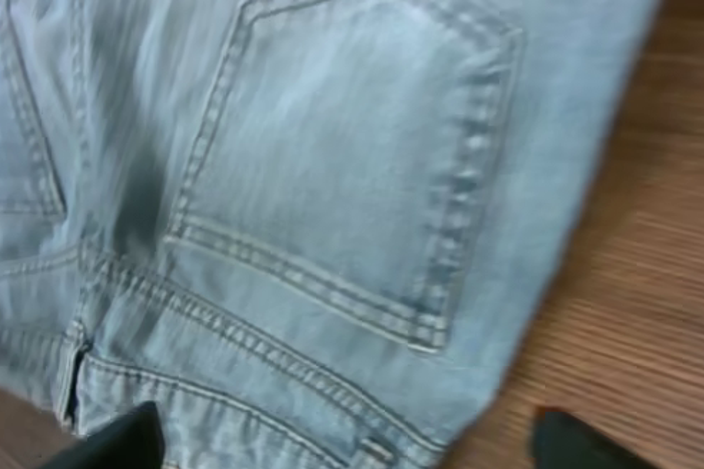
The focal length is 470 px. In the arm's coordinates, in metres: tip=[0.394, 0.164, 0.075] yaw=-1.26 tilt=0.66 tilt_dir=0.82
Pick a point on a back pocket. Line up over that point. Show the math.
Back pocket: pixel (341, 163)
Spot straight below the gripper: (438, 377)
Error right in the picture ≈ -0.039 m
Error up in the picture ≈ 0.087 m
Picture right, in the arm's axes = (cos(yaw), sin(yaw)) = (cos(-1.26), sin(-1.26)) = (0.306, -0.952)
Picture up, in the arm's axes = (-sin(yaw), cos(yaw)) = (0.952, 0.306)
Move = error right × picture right + error up × picture up = -0.039 × (0.306, -0.952) + 0.087 × (0.952, 0.306) = (0.071, 0.064) m
New position = tip + move = (0.394, 0.164) + (0.071, 0.064) = (0.465, 0.228) m
Length of the move = √(0.071² + 0.064²) = 0.096 m
Lined up to begin with (within 0.02 m)? 0.096 ≥ 0.02, so no
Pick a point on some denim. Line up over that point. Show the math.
Denim: pixel (245, 192)
Spot straight below the gripper: (438, 377)
Error right in the picture ≈ -0.089 m
Error up in the picture ≈ 0.080 m
Picture right, in the arm's axes = (cos(yaw), sin(yaw)) = (cos(-1.26), sin(-1.26)) = (0.306, -0.952)
Picture up, in the arm's axes = (-sin(yaw), cos(yaw)) = (0.952, 0.306)
Move = error right × picture right + error up × picture up = -0.089 × (0.306, -0.952) + 0.080 × (0.952, 0.306) = (0.049, 0.109) m
New position = tip + move = (0.394, 0.164) + (0.049, 0.109) = (0.443, 0.273) m
Length of the move = √(0.049² + 0.109²) = 0.120 m
Lined up to begin with (within 0.02 m)? 0.120 ≥ 0.02, so no
